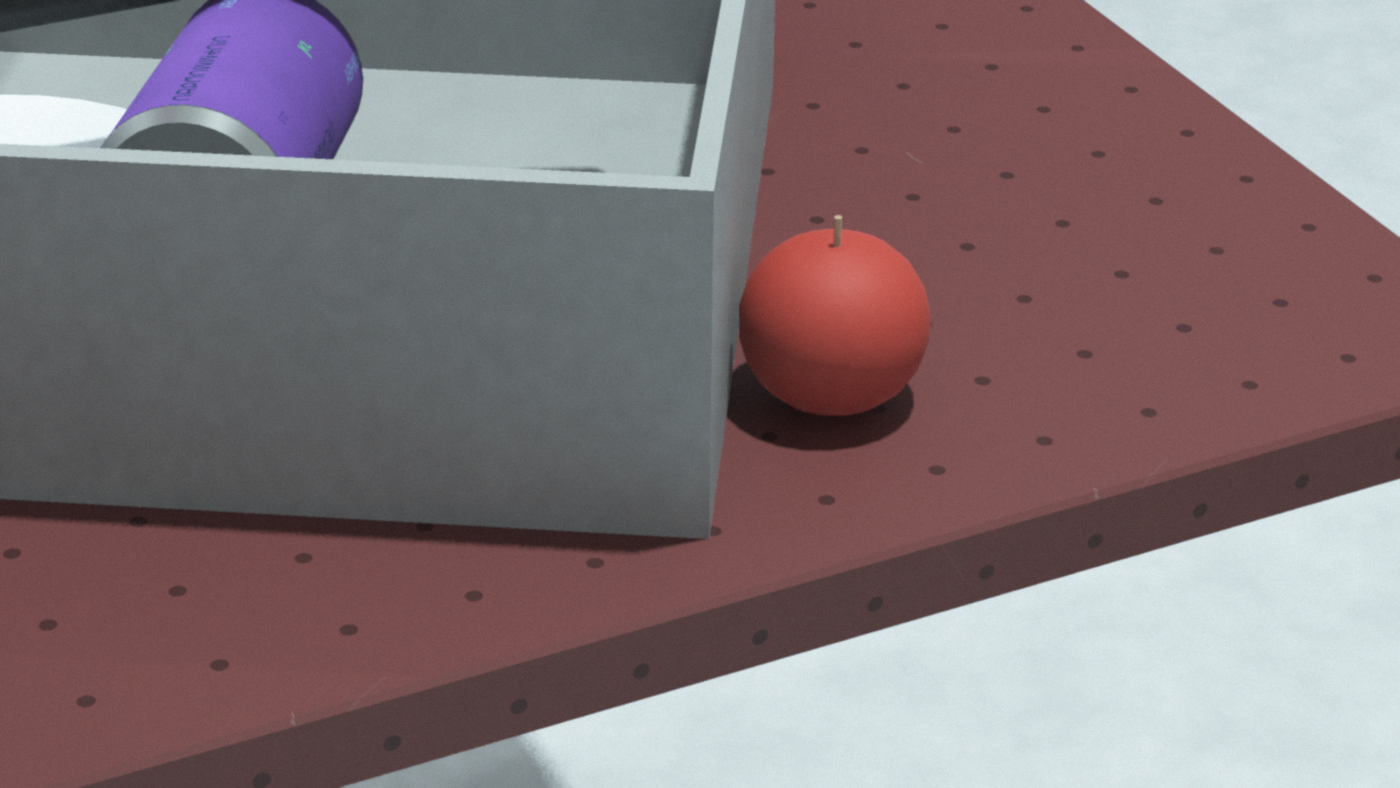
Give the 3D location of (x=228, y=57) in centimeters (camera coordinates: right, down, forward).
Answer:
(-15.2, -10.9, 100.1)

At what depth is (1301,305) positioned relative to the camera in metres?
1.055

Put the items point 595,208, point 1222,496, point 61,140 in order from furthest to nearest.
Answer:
point 61,140
point 1222,496
point 595,208

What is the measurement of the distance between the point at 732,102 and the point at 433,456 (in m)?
0.140

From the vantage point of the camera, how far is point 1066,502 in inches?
37.65

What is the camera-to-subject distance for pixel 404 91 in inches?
46.27

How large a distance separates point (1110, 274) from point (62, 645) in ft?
1.276

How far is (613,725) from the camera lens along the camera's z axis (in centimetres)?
204.0

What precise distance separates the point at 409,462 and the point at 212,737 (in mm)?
116

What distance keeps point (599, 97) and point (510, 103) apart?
0.111 ft

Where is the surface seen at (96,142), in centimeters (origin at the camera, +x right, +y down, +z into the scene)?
(-21.6, -9.0, 110.9)

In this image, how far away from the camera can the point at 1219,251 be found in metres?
1.085

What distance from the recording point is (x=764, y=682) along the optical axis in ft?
6.825

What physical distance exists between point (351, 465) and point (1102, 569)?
1.321m

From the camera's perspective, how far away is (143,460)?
939 mm

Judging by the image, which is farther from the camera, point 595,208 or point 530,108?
point 530,108

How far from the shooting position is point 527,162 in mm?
1129

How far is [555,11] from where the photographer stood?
1.171m

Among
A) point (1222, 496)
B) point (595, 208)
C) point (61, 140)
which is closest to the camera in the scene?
point (595, 208)

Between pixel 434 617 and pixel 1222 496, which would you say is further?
pixel 1222 496

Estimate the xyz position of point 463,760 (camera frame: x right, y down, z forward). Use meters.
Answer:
(-0.153, 0.237, 2.009)

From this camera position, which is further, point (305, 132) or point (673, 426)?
point (305, 132)

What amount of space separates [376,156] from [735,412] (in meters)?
0.209
